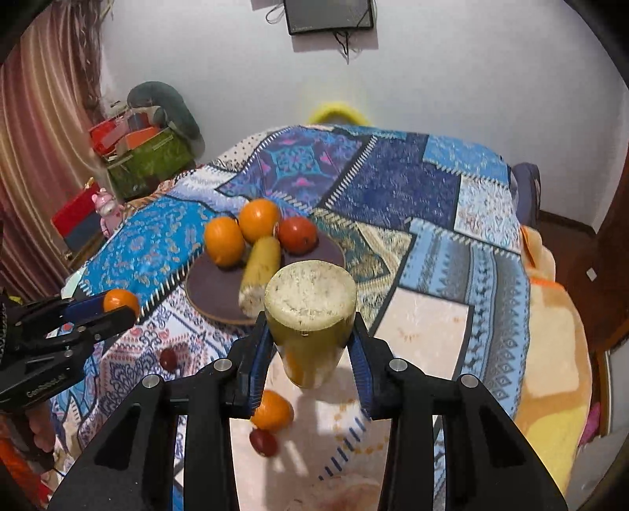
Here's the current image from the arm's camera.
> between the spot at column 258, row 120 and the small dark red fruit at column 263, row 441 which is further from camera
The spot at column 258, row 120
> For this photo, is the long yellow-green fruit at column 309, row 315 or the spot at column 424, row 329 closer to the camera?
The long yellow-green fruit at column 309, row 315
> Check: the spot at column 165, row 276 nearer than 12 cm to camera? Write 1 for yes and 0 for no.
0
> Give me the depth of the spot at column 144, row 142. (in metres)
About 1.051 m
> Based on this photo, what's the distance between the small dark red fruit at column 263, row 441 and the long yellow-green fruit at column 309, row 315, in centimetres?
About 13.9 cm
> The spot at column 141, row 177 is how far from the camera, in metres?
About 1.132 m
